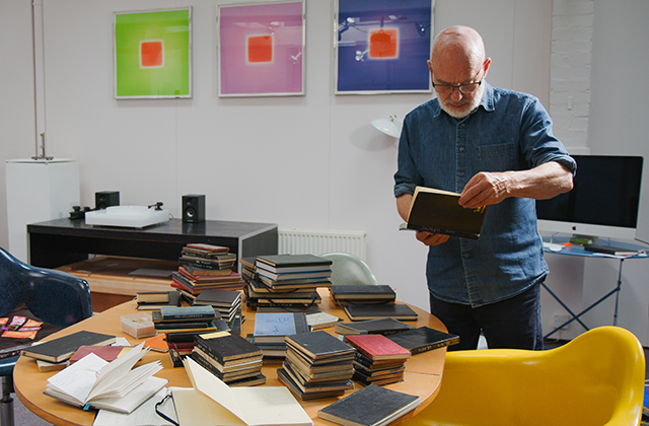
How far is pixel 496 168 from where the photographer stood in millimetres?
1812

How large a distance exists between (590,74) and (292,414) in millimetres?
3167

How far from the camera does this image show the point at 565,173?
1639mm

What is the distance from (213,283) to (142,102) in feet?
8.77

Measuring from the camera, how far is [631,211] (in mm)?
2961

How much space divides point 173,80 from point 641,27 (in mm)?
3275

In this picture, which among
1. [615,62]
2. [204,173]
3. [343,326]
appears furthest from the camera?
[204,173]

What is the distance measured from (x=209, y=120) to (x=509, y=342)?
2.89m

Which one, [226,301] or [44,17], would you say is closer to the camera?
[226,301]

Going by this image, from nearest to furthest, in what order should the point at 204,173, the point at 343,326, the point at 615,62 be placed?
the point at 343,326
the point at 615,62
the point at 204,173

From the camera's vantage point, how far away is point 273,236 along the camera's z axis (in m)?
3.75

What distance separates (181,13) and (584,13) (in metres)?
2.82

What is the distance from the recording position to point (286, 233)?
3807 millimetres

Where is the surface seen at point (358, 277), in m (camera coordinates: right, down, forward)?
(0.18, 0.33, 2.64)

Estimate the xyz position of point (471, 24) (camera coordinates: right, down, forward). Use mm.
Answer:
(992, -1273, 3463)

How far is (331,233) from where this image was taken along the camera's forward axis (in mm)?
3701

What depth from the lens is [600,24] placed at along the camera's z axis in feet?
10.9

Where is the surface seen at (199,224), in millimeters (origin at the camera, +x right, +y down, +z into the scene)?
(-914, 85, 3734)

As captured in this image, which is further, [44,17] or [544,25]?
[44,17]

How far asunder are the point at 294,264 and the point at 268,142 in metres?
2.21

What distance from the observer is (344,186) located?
3752mm

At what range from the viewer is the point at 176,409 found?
109 cm

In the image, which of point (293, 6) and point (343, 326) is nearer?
point (343, 326)
